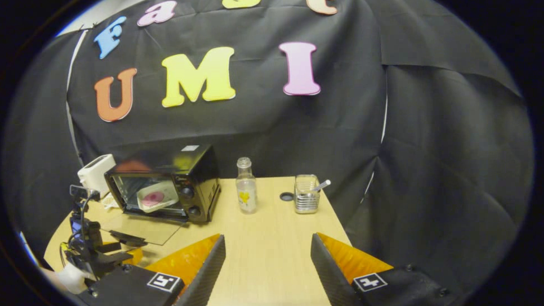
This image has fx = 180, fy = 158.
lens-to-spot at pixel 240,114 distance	0.776 meters
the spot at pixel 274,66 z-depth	0.717 meters
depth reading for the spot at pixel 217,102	0.753 meters
